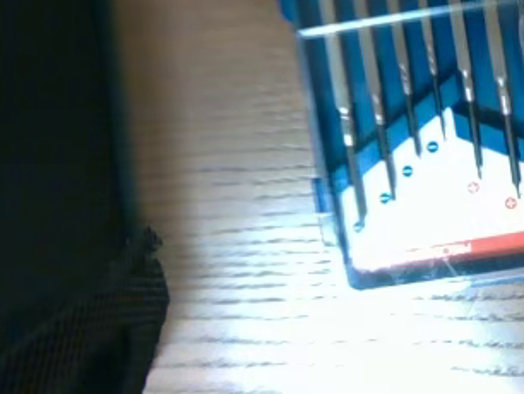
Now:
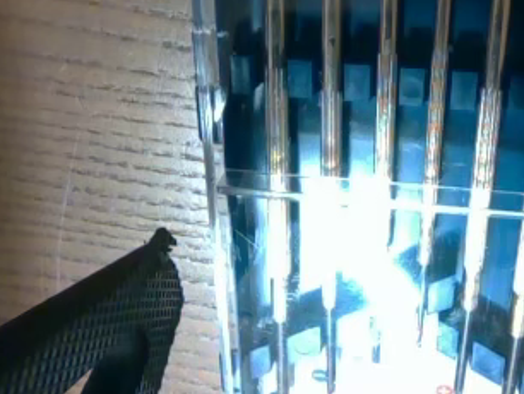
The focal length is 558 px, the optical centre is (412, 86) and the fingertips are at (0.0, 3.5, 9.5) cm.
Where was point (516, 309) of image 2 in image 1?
[500, 91]
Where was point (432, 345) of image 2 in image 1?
[453, 133]
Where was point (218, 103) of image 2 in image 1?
out of view
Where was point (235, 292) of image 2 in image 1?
[316, 125]
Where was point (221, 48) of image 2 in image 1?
out of view
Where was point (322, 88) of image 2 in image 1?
out of view
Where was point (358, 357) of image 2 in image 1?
[407, 166]
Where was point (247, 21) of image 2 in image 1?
out of view
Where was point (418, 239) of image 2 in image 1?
[425, 57]
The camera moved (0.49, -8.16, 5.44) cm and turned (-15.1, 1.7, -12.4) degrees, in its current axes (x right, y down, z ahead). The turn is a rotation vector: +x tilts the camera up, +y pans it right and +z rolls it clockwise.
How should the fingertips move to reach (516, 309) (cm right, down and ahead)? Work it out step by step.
Same point in image 1: (500, 91)
Lens distortion: small
Corrected for the turn = (500, 91) rotated by (15.1, -1.7, 12.4) degrees = (498, -40)
Shift in y = -40 - 309 = -349 px
Pixels from centre = -40 - 86 = -126 px
Depth = (focal length * move down - pixels from centre * move ahead) / shift = (558 * (-8.16) - (-126) * 5.44) / (-349) = (-4553.28 - (-685.44)) / (-349) = -3867.84 / (-349) = 11.1 cm
Right of the camera = (x - centre x) * depth / focal length = (516 - 412) * 11.1 / 558 = 2.1 cm
Down from the camera = (y - centre y) * depth / focal length = (309 - 86) * 11.1 / 558 = 4.4 cm
From the fingertips = (right, down, depth) - fingertips = (2.1, 4.4, 11.1) - (0.0, 3.5, 9.5) = (2.1, 0.9, 1.6) cm
If I closed now, would that point be between the fingertips? maybe
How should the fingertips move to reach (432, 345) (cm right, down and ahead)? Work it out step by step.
Same point in image 1: (453, 133)
Lens distortion: small
Corrected for the turn = (453, 133) rotated by (15.1, -1.7, 12.4) degrees = (442, -8)
Shift in y = -8 - 345 = -353 px
Pixels from centre = -8 - 86 = -94 px
Depth = (focal length * move down - pixels from centre * move ahead) / shift = (558 * (-8.16) - (-94) * 5.44) / (-353) = (-4553.28 - (-511.36)) / (-353) = -4041.92 / (-353) = 11.5 cm
Right of the camera = (x - centre x) * depth / focal length = (432 - 412) * 11.5 / 558 = 0.4 cm
Down from the camera = (y - centre y) * depth / focal length = (345 - 86) * 11.5 / 558 = 5.3 cm
From the fingertips = (right, down, depth) - fingertips = (0.4, 5.3, 11.5) - (0.0, 3.5, 9.5) = (0.4, 1.8, 2.0) cm
If I closed now, would that point be between the fingertips? no
